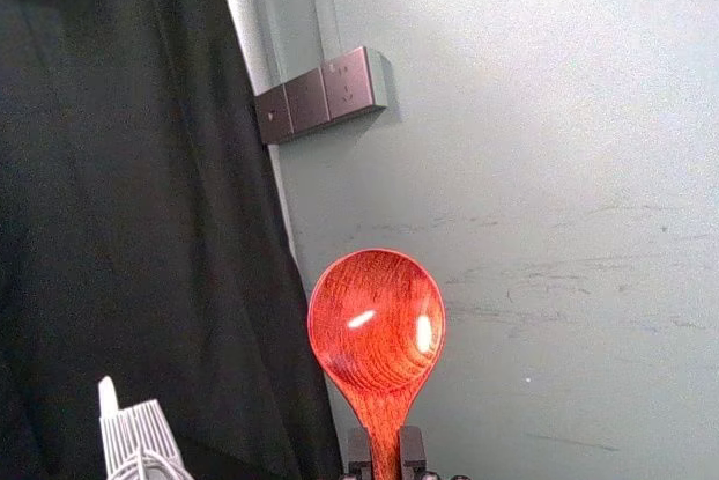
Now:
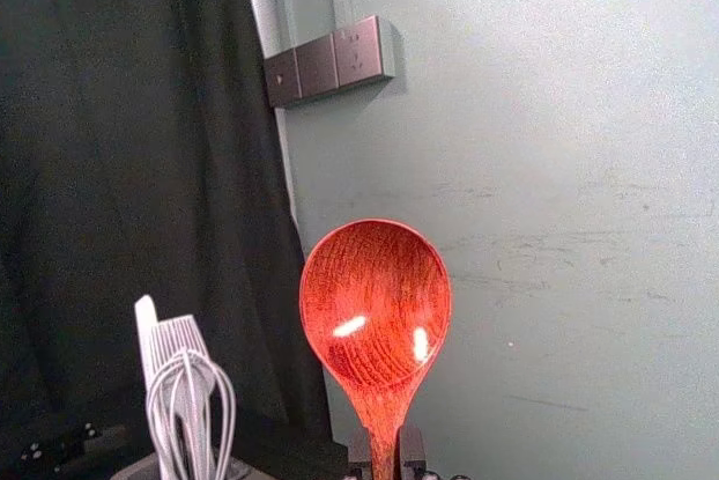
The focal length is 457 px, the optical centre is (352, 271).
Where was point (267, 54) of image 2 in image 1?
[257, 92]
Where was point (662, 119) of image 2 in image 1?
[674, 135]
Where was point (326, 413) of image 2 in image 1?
[338, 457]
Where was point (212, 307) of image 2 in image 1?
[211, 355]
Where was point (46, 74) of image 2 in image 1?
[31, 127]
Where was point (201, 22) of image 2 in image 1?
[188, 65]
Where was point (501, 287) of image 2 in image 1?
[513, 319]
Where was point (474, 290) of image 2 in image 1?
[485, 324]
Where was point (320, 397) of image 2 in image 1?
[330, 441]
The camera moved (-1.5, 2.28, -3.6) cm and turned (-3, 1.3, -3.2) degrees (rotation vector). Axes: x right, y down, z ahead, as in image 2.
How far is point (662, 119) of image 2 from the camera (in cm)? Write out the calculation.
Same point in image 1: (674, 135)
Lens distortion: small
Corrected for the turn = (674, 135) rotated by (3, -1.3, 3.2) degrees = (671, 129)
Shift in y = 129 − 119 = 10 px
Pixels from centre = 129 − 271 = -142 px
Depth = (focal length × move down − pixels from centre × move ahead) ÷ shift = (457 × 2.28 − (-142) × (-3.6)) ÷ 10 = (1041.96 − 511.2) ÷ 10 = 530.76 ÷ 10 = 53.1 cm
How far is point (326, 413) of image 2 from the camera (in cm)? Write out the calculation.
Same point in image 1: (338, 457)
Lens distortion: small
Corrected for the turn = (338, 457) rotated by (3, -1.3, 3.2) degrees = (318, 429)
Shift in y = 429 − 413 = 16 px
Pixels from centre = 429 − 271 = 158 px
Depth = (focal length × move down − pixels from centre × move ahead) ÷ shift = (457 × 2.28 − 158 × (-3.6)) ÷ 16 = (1041.96 − (-568.8)) ÷ 16 = 1610.76 ÷ 16 = 100.7 cm
